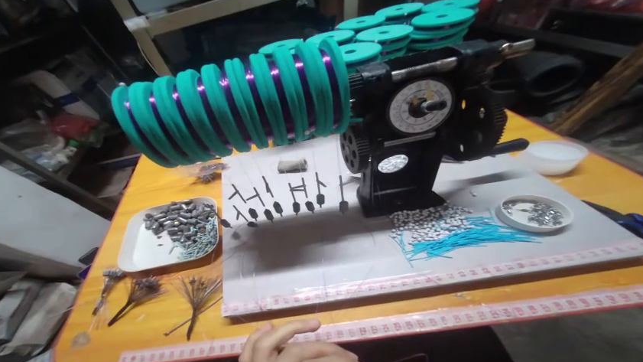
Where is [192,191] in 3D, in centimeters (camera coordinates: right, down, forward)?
(-21.7, 2.2, 38.3)

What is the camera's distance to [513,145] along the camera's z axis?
1.017ft

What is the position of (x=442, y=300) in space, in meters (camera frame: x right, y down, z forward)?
(0.110, 0.145, 0.225)

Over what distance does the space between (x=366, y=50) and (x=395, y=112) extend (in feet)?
0.743

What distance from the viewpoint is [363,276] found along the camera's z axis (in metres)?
0.228

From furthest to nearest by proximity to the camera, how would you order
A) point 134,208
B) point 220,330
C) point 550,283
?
point 134,208, point 550,283, point 220,330

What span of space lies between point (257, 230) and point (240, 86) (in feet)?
0.649

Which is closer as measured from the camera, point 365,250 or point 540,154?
point 365,250

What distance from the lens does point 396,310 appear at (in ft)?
0.709

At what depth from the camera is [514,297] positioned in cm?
22.9

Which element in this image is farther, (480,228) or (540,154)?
(540,154)

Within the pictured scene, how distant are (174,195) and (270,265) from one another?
0.834 feet

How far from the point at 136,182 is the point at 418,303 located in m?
0.504

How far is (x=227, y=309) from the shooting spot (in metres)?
0.198

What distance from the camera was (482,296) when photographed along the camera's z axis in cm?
22.8

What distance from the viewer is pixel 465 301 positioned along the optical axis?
0.732ft

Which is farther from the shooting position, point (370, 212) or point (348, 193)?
point (348, 193)

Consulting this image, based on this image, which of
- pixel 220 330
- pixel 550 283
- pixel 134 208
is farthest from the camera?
pixel 134 208

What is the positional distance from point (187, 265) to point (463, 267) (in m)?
0.296

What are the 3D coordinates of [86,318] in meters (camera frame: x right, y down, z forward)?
(-0.266, 0.205, 0.202)

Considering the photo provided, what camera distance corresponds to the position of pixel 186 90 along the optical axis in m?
0.158

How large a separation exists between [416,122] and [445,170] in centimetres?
15.7

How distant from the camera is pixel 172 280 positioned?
0.243 meters
